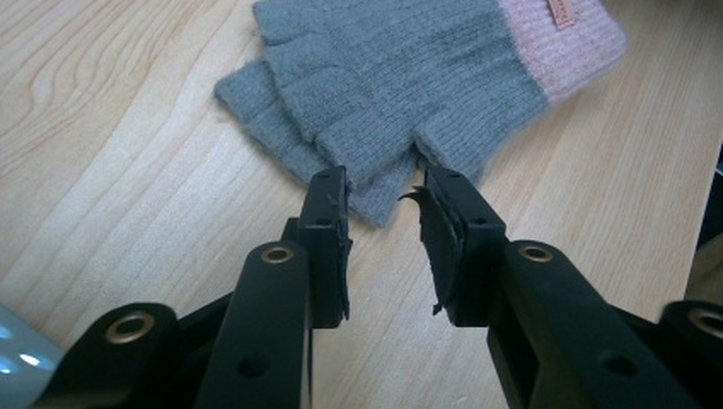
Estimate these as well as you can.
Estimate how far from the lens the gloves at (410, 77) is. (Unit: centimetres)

approximately 16.3 cm

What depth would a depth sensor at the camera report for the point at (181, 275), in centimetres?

approximately 13.3 cm

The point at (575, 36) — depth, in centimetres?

approximately 16.4 cm

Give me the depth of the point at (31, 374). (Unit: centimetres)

approximately 9.3 cm

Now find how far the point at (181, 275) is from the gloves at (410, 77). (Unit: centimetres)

approximately 12.3 cm

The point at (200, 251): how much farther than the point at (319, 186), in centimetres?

approximately 3.9 cm

